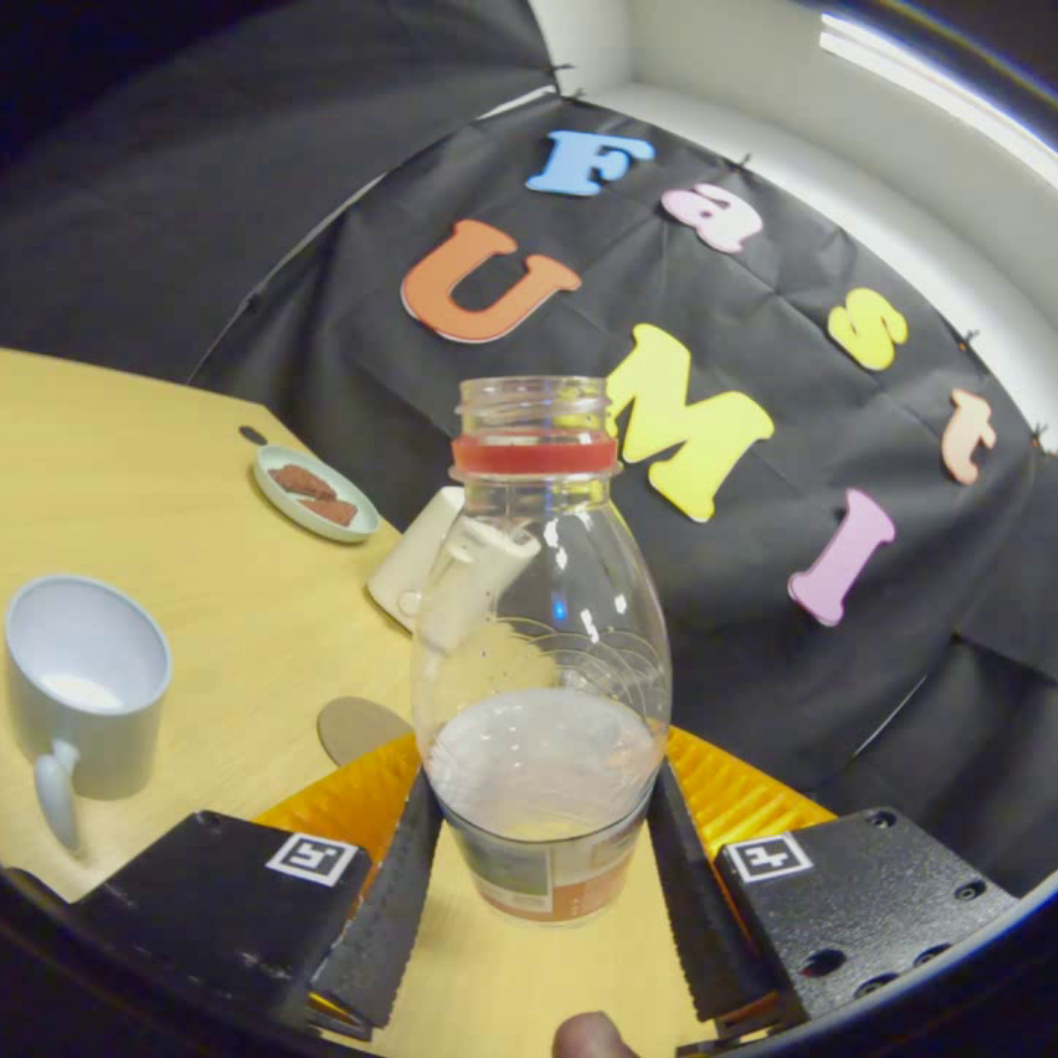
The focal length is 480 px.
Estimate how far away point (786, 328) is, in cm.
83.8
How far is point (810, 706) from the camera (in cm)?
83.9
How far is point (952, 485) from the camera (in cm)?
82.2
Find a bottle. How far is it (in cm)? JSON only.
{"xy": [537, 648], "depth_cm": 9.2}
